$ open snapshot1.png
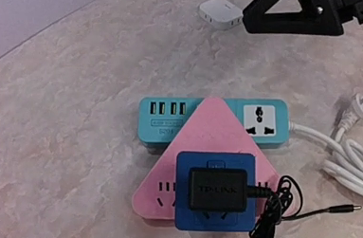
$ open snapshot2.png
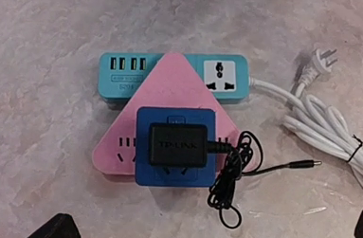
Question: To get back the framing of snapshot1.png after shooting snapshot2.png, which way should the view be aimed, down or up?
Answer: up

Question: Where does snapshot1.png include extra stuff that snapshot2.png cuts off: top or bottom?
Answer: top

